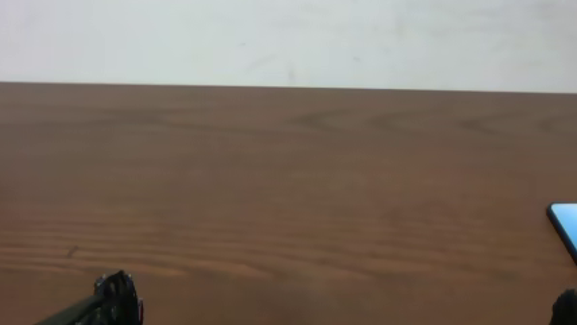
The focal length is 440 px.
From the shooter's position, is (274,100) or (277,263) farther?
(274,100)

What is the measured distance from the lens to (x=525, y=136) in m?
0.479

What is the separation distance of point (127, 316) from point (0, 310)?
0.898 ft

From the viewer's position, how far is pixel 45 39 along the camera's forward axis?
0.637 m

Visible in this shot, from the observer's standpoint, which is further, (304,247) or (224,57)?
(224,57)

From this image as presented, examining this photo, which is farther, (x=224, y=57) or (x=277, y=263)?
(x=224, y=57)

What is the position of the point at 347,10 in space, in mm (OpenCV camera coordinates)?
(76, -196, 558)

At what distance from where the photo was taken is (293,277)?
323 millimetres

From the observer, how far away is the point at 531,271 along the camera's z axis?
308mm

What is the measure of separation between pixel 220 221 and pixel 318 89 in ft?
0.968

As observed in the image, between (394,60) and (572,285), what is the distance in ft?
1.227

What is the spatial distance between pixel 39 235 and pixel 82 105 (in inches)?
10.25

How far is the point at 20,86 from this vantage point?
658 millimetres

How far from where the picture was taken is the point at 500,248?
1.085 ft

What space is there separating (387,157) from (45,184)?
0.335 metres

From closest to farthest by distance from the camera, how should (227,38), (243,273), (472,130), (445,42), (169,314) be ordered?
1. (169,314)
2. (243,273)
3. (472,130)
4. (445,42)
5. (227,38)

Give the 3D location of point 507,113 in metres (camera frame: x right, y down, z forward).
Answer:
(0.281, -0.062, 0.531)

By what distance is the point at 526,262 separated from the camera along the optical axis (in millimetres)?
316

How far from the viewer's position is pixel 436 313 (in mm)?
286

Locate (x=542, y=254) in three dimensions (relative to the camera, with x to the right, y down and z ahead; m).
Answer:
(0.201, 0.073, 0.323)

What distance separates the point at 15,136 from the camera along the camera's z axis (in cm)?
53.2

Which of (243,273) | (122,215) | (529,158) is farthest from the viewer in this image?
(529,158)

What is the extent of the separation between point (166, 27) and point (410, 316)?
0.489 meters
